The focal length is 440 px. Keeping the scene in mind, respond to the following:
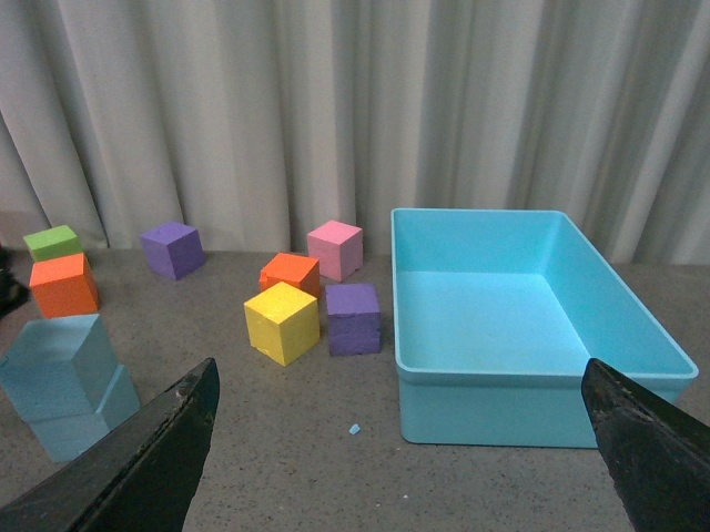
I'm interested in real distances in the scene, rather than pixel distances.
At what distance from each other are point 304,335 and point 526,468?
26.0cm

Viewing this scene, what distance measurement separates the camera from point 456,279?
0.65 metres

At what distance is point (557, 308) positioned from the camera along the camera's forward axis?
58.2cm

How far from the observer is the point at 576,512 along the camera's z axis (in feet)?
1.14

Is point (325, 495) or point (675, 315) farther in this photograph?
point (675, 315)

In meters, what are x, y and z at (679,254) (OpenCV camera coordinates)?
(0.519, -0.027, 0.702)

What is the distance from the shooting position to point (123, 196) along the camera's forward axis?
673 mm

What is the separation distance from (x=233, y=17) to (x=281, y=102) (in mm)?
124

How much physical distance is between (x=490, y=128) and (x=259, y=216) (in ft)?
1.23

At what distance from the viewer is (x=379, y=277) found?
669mm

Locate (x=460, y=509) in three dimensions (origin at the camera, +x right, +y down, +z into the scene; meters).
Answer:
(0.085, 0.191, 0.352)

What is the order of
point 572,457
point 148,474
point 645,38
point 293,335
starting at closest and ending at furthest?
1. point 148,474
2. point 572,457
3. point 293,335
4. point 645,38

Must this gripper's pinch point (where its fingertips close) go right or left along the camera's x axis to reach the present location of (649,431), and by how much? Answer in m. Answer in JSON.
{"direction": "right", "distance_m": 0.045}

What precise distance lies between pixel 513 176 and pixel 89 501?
0.68m

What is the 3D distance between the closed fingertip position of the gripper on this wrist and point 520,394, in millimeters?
293

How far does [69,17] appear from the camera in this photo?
21.43 inches

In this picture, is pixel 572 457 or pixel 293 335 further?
pixel 293 335

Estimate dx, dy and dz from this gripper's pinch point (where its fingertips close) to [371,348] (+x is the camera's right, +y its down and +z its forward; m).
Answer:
(0.010, 0.066, 0.406)

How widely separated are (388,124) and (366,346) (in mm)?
343

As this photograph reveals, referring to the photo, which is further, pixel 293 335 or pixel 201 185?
pixel 201 185

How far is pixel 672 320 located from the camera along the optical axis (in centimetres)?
57.1

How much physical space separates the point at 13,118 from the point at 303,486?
0.64 metres

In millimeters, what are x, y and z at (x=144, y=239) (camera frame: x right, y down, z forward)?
(-312, -47, 652)

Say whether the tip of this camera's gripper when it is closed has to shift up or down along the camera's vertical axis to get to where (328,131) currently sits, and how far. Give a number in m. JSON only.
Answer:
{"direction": "up", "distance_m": 0.223}

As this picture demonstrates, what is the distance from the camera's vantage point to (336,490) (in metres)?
0.37

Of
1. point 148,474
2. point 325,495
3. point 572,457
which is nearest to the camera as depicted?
point 148,474

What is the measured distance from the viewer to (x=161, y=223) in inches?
27.82
